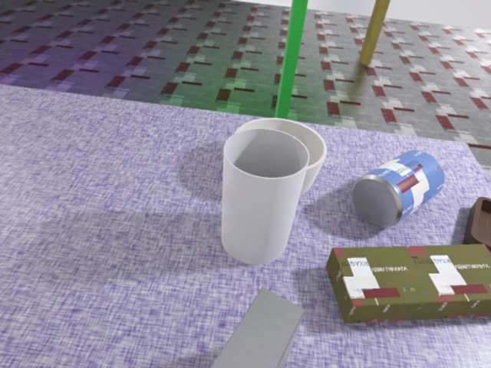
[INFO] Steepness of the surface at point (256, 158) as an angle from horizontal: 89°
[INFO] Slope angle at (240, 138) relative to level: 89°
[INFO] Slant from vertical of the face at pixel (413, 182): 57°
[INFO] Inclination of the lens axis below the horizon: 41°
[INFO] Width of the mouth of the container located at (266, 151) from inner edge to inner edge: 8.4 cm
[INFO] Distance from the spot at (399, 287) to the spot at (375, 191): 12.8 cm
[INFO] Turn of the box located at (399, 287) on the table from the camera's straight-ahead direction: 81°
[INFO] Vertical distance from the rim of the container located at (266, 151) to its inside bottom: 12.9 cm
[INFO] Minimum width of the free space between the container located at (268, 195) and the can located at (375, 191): 10.4 cm
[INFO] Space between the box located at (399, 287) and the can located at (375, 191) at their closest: 4.0 cm
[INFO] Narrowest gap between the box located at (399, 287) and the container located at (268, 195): 5.0 cm
